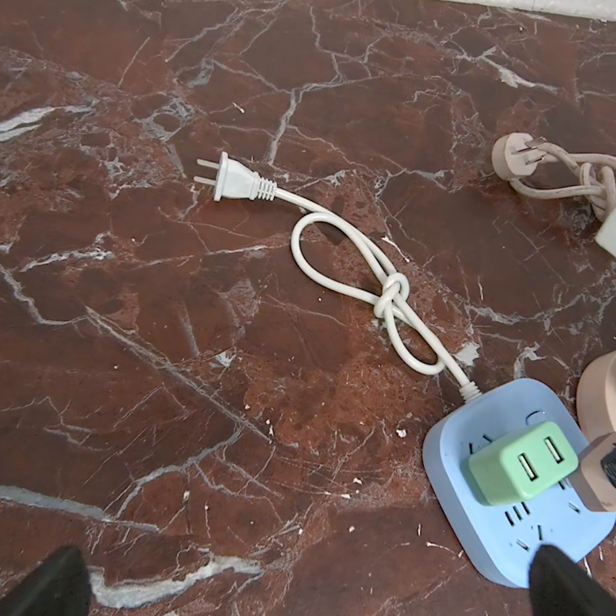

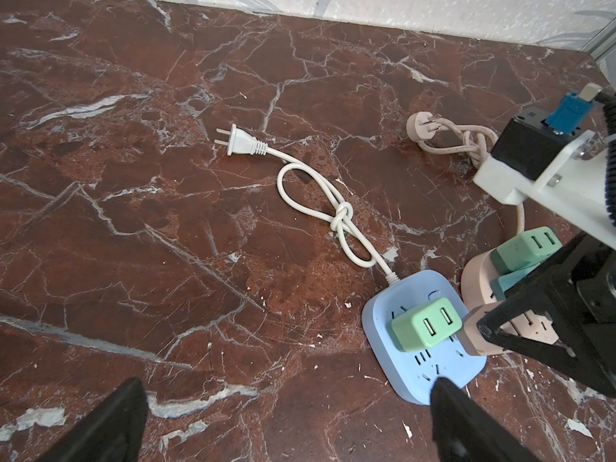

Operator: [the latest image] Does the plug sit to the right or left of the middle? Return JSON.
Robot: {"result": "right"}
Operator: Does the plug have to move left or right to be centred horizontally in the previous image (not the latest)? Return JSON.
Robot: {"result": "left"}
